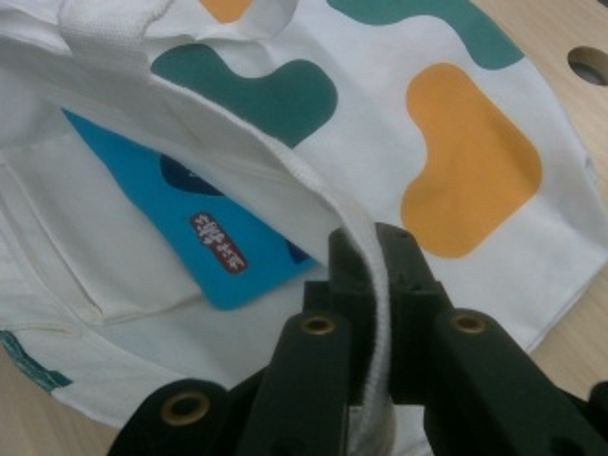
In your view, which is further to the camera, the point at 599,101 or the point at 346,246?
the point at 599,101

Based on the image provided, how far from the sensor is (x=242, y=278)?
0.744 feet

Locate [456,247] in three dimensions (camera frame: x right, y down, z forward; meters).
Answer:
(0.098, 0.013, 0.259)

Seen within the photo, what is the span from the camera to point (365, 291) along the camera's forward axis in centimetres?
8.0

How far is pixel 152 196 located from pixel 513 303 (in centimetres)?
22.5

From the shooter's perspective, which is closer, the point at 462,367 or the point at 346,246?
the point at 462,367

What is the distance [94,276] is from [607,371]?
300mm

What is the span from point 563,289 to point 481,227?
6.3 cm

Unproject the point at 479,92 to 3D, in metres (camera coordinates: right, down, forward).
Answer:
(0.128, -0.099, 0.292)

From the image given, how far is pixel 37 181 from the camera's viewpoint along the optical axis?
25.1 cm

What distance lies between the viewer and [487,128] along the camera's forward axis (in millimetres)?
287

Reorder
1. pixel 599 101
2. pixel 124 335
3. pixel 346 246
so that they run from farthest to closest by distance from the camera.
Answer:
pixel 599 101, pixel 124 335, pixel 346 246

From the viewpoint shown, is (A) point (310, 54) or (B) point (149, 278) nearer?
(B) point (149, 278)

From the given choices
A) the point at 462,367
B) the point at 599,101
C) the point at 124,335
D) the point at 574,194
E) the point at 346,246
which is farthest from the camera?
the point at 599,101

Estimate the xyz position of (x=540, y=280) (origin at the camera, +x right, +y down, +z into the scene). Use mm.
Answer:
(150, 33, 252)

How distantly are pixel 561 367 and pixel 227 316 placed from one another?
197 millimetres

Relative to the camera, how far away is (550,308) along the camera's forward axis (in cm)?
24.4

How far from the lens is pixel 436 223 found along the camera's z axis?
26.2cm

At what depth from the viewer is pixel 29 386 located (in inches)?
8.64

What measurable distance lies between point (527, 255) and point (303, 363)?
0.244 m

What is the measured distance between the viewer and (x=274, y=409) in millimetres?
53

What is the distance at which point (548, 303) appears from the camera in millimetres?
245
